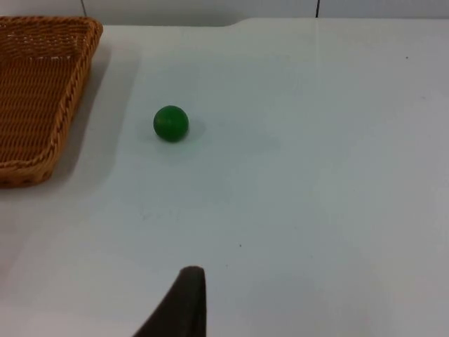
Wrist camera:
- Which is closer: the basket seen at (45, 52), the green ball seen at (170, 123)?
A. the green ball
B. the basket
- A
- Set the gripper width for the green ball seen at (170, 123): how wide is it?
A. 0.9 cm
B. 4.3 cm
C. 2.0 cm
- B
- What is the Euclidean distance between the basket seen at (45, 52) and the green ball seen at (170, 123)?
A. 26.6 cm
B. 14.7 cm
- A
